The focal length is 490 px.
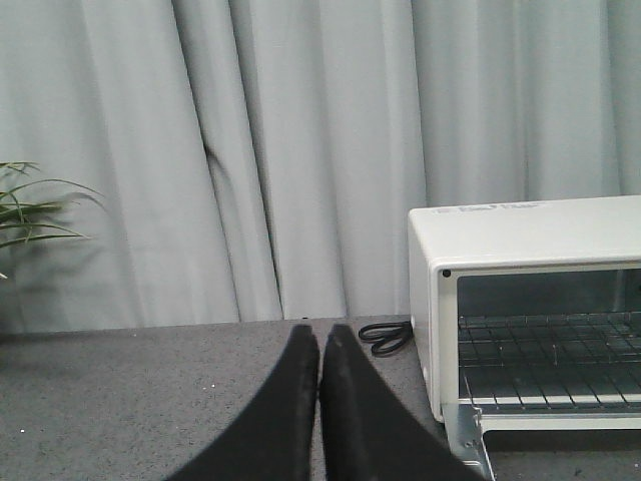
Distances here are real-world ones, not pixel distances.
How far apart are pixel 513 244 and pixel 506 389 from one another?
16.6cm

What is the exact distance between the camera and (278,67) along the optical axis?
0.69m

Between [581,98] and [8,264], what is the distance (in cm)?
90.8

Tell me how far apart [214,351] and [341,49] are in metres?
0.48

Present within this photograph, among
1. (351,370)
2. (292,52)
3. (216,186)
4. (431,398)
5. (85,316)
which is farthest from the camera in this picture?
(85,316)

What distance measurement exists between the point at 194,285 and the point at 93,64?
357 mm

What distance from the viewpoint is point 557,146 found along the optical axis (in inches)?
28.75

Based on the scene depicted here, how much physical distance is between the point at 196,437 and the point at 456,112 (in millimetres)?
551

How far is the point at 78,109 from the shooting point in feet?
2.36

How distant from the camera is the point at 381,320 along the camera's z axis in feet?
2.59

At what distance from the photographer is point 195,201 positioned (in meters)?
0.75

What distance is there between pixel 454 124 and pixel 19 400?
0.71 m

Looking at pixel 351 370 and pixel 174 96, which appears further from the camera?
pixel 174 96

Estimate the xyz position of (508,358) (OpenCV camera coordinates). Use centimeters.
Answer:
(22.5, 16.6, 59.9)

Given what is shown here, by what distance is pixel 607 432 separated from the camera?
51.5 cm

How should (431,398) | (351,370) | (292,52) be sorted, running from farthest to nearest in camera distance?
(292,52), (431,398), (351,370)

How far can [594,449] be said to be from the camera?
496mm

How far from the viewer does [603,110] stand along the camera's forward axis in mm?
692

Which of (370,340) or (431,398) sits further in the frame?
(370,340)

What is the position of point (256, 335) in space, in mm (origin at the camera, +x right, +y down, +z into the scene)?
(-101, 180, 776)

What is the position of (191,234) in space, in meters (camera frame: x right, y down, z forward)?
(-0.202, 0.023, 0.770)

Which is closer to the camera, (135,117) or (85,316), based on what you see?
(135,117)

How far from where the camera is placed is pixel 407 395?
0.60 metres
